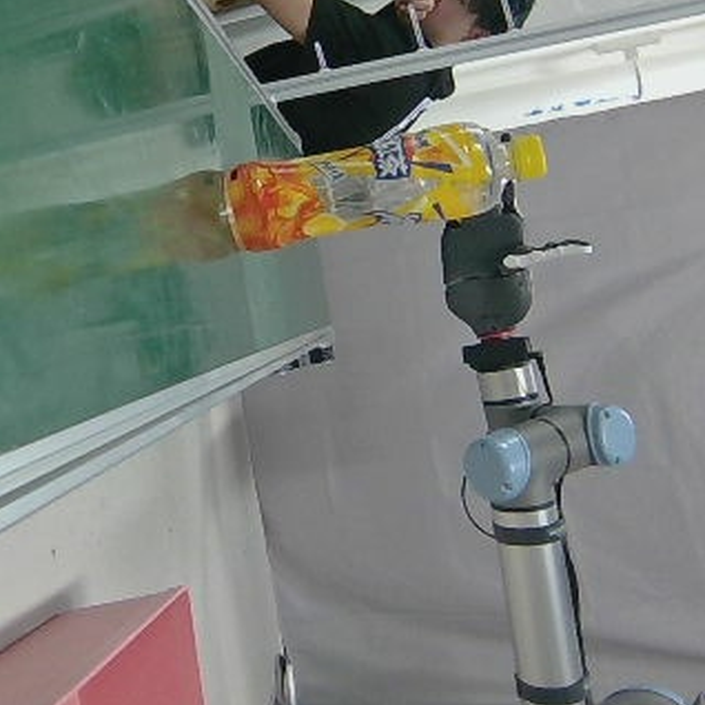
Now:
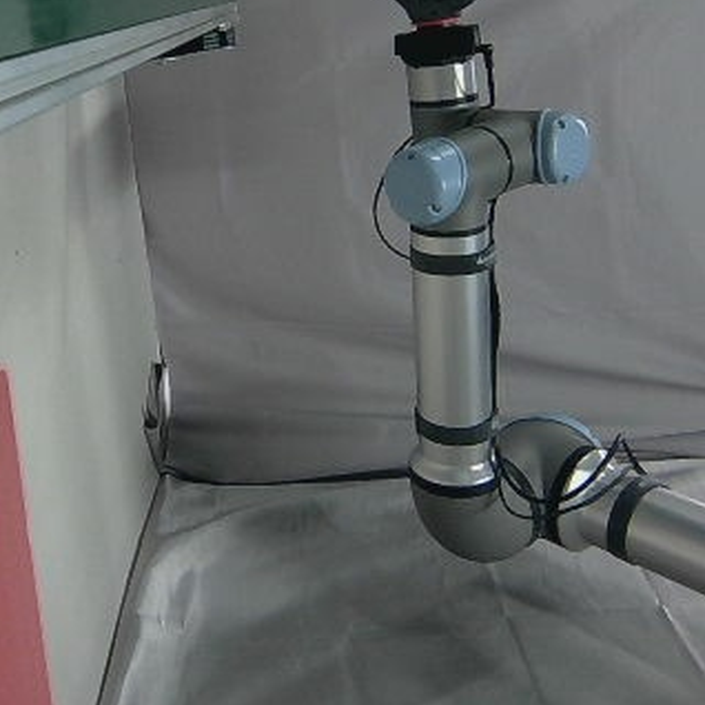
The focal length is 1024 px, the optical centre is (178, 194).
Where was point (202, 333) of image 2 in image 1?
[321, 626]
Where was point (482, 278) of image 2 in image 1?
[556, 548]
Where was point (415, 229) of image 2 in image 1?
[494, 507]
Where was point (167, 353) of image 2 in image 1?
[290, 648]
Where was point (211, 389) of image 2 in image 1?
[332, 681]
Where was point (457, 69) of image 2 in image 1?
[518, 373]
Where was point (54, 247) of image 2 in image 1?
[195, 531]
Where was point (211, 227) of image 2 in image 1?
[323, 523]
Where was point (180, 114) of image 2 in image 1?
[290, 421]
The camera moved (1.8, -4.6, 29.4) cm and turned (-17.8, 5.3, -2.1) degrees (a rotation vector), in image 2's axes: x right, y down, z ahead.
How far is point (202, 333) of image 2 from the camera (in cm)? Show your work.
Same point in image 1: (321, 626)
Lens distortion: small
With the camera's turn undone = (321, 626) rotated by (17.8, -5.3, 2.1) degrees = (209, 286)
Shift in y = 286 − 333 = -47 px
Pixels from centre = 286 − 194 = 92 px
Depth = (focal length × move down − pixels from centre × move ahead) ÷ shift = (1024 × (-4.6) − 92 × 29.4) ÷ (-47) = (-4710.4 − 2704.8) ÷ (-47) = -7415.2 ÷ (-47) = 157.8 cm
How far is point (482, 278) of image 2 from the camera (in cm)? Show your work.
Same point in image 1: (556, 548)
Lens distortion: small
With the camera's turn undone = (556, 548) rotated by (17.8, -5.3, 2.1) degrees = (427, 222)
Shift in y = 222 − 278 = -56 px
Pixels from centre = 222 − 194 = 28 px
Depth = (focal length × move down − pixels from centre × move ahead) ÷ shift = (1024 × (-4.6) − 28 × 29.4) ÷ (-56) = (-4710.4 − 823.2) ÷ (-56) = -5533.6 ÷ (-56) = 98.8 cm
